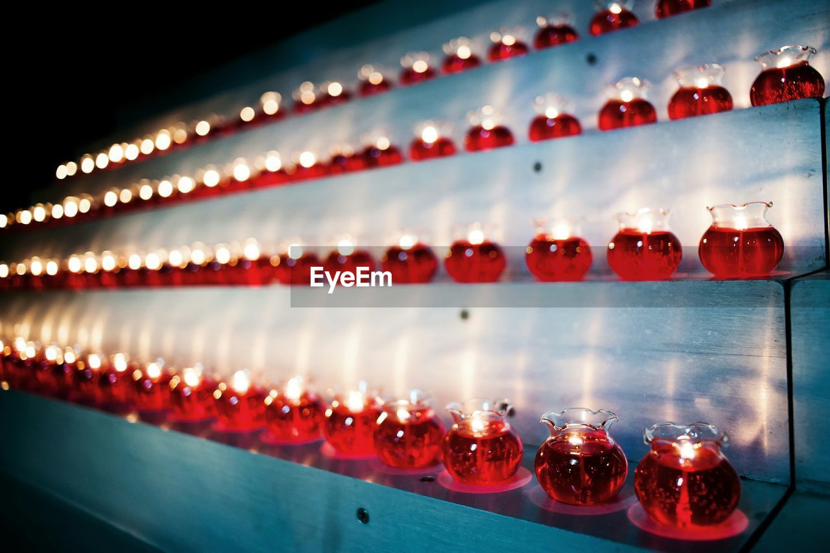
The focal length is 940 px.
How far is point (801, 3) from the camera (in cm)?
83.1
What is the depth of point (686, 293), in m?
0.765
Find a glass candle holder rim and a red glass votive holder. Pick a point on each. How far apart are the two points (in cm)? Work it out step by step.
Glass candle holder rim: at (684, 433), depth ~ 68.3 cm
Red glass votive holder: at (687, 476), depth ~ 64.0 cm
Difference across the image ~ 2.5 cm
Depth difference = 68.3 - 64.0 = 4.3 cm
Distance = sqrt(difference across the image**2 + depth difference**2) = sqrt(2.5**2 + 4.3**2) = 5.0 cm
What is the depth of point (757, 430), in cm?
74.2
